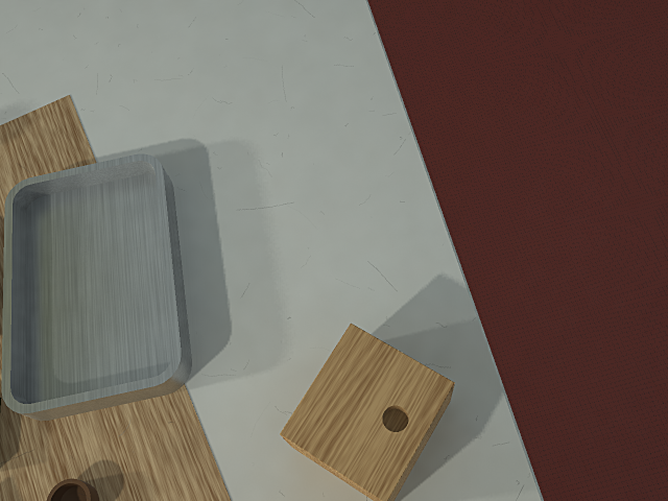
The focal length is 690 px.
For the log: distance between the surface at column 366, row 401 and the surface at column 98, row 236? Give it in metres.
0.26 m

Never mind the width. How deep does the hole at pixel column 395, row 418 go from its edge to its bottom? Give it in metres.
0.01 m

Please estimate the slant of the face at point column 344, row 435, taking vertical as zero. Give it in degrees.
90°

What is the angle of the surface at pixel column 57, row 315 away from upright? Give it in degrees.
90°

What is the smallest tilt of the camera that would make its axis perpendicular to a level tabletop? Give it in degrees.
25°

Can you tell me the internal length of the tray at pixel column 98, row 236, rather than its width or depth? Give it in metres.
0.18 m

